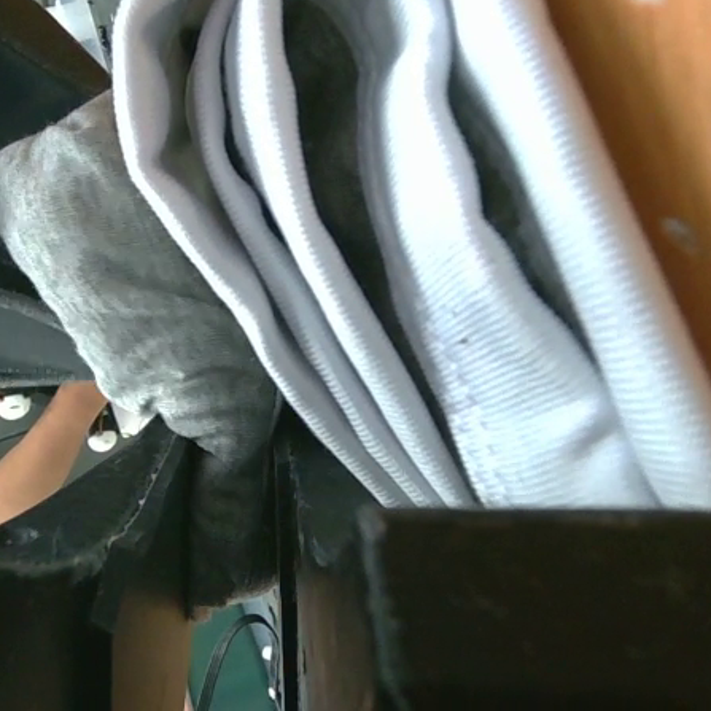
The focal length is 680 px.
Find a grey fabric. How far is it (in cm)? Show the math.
Location: (163, 345)
Edge pixels: (39, 134), (267, 550)
Size in pixels = √((267 − 39)² + (550 − 134)²) = 474 px
Physical size ≈ 7.9 cm
Distance from the camera = focal length × physical size ÷ size in pixels = 680 × 7.9 ÷ 474 = 11.3 cm
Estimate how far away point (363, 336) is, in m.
0.085
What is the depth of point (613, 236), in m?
0.061
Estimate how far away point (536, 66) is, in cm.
6.4
